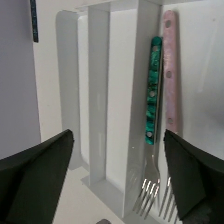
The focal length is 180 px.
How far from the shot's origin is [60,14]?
26.8cm

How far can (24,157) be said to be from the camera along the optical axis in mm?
93

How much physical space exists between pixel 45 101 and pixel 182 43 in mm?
375

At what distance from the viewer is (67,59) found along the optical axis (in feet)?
0.98

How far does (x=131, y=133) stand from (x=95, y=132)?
0.281 ft

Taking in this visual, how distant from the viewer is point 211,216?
0.231 ft

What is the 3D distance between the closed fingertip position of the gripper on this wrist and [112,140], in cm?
13.5

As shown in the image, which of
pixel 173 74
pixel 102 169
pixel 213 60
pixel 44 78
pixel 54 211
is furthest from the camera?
pixel 44 78

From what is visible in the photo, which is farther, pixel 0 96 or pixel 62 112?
pixel 0 96

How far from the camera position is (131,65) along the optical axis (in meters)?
0.22

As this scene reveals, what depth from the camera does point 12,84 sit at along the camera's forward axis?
0.46 metres

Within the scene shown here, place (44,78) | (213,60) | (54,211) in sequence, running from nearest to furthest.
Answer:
(54,211)
(213,60)
(44,78)

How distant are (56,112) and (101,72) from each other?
211 mm

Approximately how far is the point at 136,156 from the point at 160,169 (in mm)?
34

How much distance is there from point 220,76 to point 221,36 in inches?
1.26

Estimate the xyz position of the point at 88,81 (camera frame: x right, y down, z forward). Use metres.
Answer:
(-0.030, -0.040, 0.246)

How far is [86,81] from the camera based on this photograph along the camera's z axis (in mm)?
307

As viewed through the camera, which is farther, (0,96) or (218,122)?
(0,96)

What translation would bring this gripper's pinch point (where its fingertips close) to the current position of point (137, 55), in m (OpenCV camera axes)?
(0.019, -0.074, 0.030)

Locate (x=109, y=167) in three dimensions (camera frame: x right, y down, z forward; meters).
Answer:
(-0.003, 0.091, 0.302)

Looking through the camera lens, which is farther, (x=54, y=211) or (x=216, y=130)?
(x=216, y=130)

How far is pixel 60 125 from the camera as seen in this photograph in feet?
1.39

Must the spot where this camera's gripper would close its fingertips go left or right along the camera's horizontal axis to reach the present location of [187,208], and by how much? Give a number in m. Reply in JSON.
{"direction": "right", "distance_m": 0.036}

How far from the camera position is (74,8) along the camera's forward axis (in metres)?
0.28

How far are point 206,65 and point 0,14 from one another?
0.43 m

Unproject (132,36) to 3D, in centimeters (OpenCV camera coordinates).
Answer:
(2.4, -8.8, 21.3)

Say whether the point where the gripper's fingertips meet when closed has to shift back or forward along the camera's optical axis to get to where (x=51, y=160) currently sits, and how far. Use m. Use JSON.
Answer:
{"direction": "back", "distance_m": 0.036}
